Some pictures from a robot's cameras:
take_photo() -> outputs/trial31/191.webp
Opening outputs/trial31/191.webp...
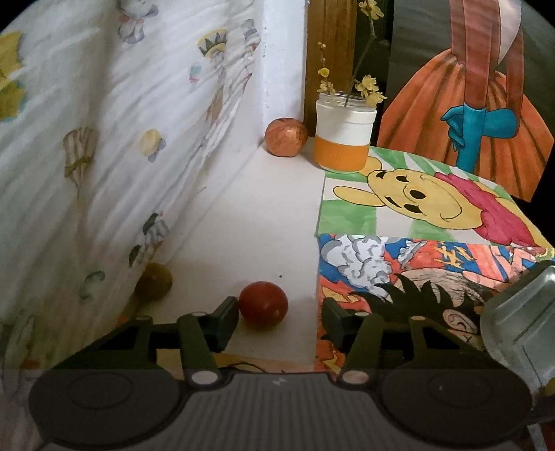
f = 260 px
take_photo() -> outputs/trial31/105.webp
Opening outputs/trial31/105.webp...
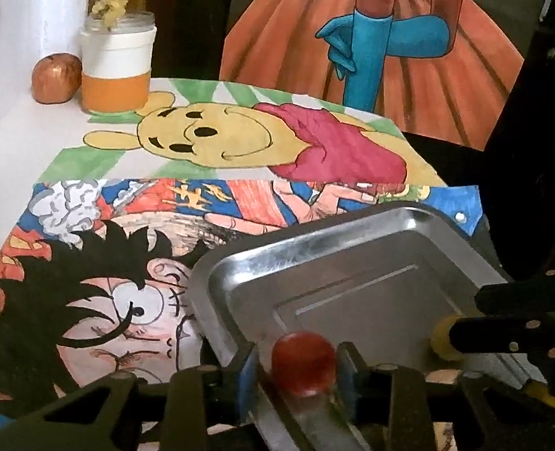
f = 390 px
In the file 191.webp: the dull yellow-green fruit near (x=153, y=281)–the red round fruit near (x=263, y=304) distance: 7.6 cm
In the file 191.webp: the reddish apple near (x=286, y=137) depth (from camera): 34.5 cm
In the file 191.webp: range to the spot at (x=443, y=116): 49.2 cm
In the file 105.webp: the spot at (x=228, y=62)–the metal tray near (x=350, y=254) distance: 53.0 cm
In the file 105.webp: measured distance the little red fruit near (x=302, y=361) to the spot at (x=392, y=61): 65.3 cm
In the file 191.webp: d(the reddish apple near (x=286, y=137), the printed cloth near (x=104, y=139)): 28.6 cm
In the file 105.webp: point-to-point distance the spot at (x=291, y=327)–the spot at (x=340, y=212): 11.1 cm
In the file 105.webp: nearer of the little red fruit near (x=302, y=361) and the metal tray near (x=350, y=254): The little red fruit
